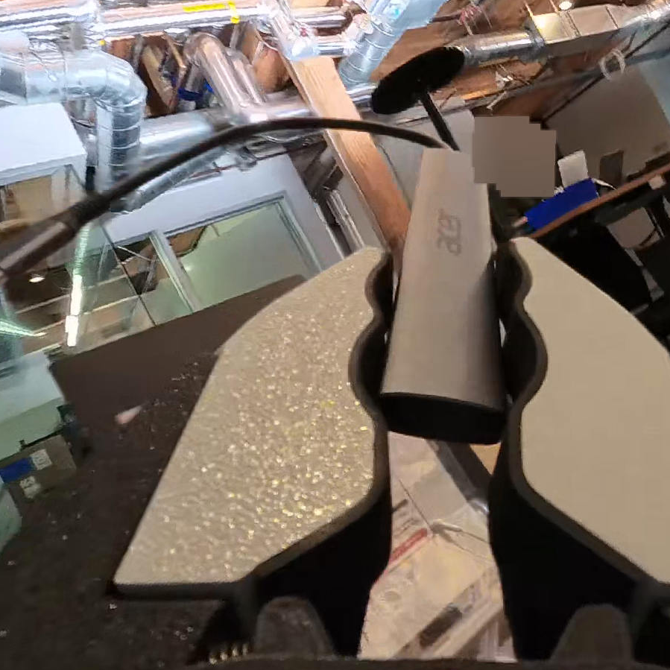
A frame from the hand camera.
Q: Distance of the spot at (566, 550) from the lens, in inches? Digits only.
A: 2.6
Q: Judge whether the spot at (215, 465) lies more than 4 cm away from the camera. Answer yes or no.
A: yes
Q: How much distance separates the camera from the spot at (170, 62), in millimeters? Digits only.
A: 3768
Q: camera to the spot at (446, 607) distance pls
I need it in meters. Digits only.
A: 0.521
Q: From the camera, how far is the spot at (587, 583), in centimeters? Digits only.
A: 6.4
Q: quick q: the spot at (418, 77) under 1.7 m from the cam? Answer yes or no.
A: no
